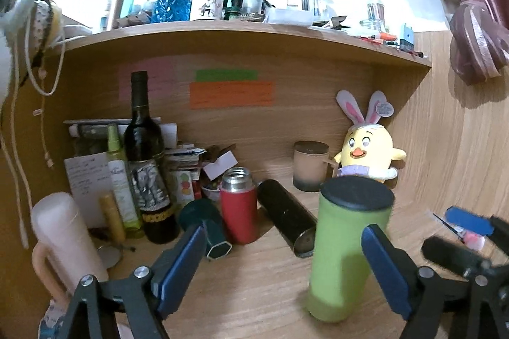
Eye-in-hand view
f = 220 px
Is the x-value of the yellow plush chick larger than that of the red flask in the image?
yes
Suppose wrapping paper unrolled sideways across the frame reached the black cylinder at [287, 219] first and the wine bottle at [145, 158] second. Which edge, left or right, did it start at?
right
If this image were projected onto a thin screen and watched from in front of the screen, would the black cylinder at [287, 219] appear to the left or right of the yellow plush chick?
left
Suppose a light puff of air blows the red flask slightly toward the camera's right. Do the red flask and the wine bottle at [145, 158] end up closer together or further apart?
further apart
If pixel size alone were used to judge real size, would that method overestimate or underestimate the tall green cup relative to the mug?
overestimate
Scanning this photo from top to bottom, which do you reach first, the tall green cup or the mug?
the mug
